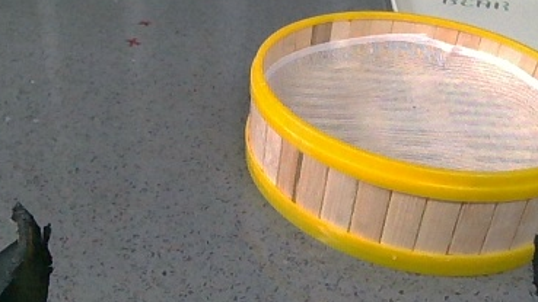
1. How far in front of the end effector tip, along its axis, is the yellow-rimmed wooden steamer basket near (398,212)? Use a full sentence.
The fingertips would come level with the yellow-rimmed wooden steamer basket near (398,212) after a forward move of 16.5 cm.
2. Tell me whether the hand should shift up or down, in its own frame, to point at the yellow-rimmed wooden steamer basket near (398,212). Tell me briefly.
Shift down.
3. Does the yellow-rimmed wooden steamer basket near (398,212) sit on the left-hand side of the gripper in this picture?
no
